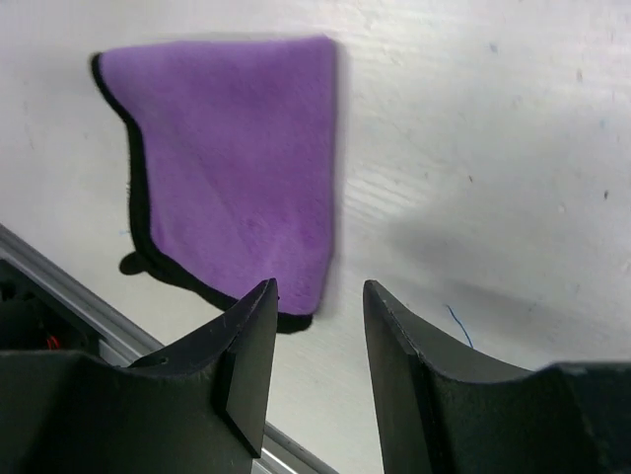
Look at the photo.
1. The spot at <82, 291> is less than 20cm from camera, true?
No.
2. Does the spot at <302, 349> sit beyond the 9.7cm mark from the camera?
Yes.
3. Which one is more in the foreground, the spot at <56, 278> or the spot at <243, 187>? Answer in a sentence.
From the camera's viewpoint, the closer of the spot at <56, 278> and the spot at <243, 187> is the spot at <243, 187>.
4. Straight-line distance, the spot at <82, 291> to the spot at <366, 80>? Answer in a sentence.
Going straight from the spot at <82, 291> to the spot at <366, 80> covers 34.8cm.
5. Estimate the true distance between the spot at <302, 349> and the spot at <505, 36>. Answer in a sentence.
Taking depth into account, the spot at <302, 349> and the spot at <505, 36> are 18.5cm apart.
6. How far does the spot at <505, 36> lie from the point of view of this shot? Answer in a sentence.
Along the camera's viewing axis, the spot at <505, 36> is 13.7cm out.
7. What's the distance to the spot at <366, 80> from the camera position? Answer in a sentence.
The spot at <366, 80> has a depth from the camera of 16.9cm.
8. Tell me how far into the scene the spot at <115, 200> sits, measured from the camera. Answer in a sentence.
The distance between the lens and the spot at <115, 200> is 30.0cm.
